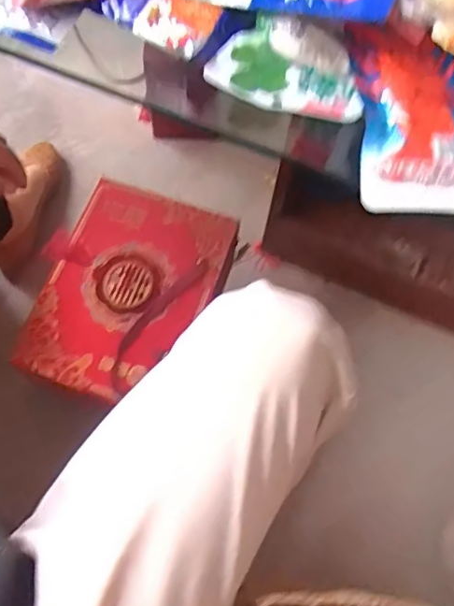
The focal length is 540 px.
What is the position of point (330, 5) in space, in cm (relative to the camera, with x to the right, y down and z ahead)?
(7.6, -21.9, 38.3)

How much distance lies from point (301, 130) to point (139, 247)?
293 millimetres

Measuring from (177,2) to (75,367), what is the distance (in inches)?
15.10

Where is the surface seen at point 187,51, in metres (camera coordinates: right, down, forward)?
(-0.030, -0.193, 0.397)

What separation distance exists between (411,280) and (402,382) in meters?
0.17

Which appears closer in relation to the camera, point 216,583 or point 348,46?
point 216,583

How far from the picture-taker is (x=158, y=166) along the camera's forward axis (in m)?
0.93

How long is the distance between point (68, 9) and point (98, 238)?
299 mm

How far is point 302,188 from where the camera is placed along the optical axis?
0.73 metres

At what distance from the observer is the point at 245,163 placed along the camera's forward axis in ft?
3.04

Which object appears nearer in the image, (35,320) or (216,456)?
(216,456)

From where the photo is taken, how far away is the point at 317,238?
800 millimetres

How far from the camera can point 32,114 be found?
994mm

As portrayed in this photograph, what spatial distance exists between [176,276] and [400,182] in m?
0.33

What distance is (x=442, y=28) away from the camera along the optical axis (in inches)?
14.19

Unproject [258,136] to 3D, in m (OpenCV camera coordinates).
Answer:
(0.024, -0.131, 0.415)

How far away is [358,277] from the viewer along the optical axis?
82.6 centimetres

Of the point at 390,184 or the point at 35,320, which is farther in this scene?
the point at 35,320

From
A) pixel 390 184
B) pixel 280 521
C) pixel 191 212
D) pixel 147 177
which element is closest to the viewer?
pixel 390 184

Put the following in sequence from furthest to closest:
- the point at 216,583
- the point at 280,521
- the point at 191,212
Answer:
the point at 280,521 > the point at 191,212 > the point at 216,583

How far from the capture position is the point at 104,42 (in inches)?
15.96

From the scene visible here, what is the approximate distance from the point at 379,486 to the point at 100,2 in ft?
2.29

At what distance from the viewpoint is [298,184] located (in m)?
0.72
